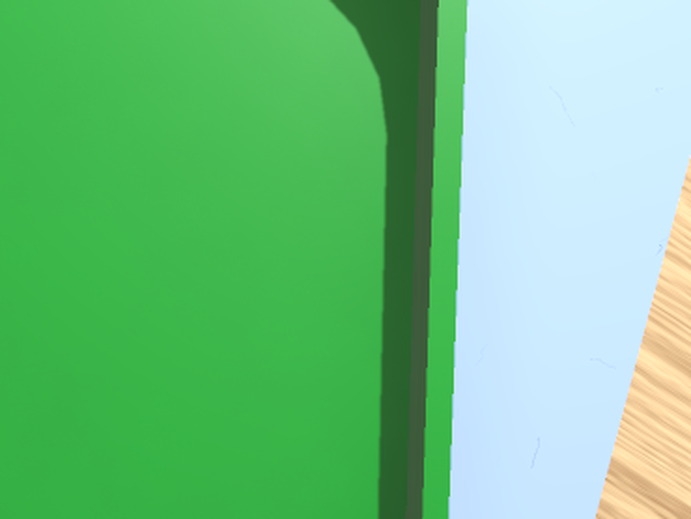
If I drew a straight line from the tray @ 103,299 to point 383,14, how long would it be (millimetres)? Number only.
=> 129
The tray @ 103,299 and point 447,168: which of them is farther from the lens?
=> tray @ 103,299
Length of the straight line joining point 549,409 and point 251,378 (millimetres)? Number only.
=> 103
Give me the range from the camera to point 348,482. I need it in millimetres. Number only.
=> 231
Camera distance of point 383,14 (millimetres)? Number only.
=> 228
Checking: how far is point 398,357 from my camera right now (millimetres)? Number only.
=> 230
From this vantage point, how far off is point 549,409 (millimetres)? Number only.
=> 234
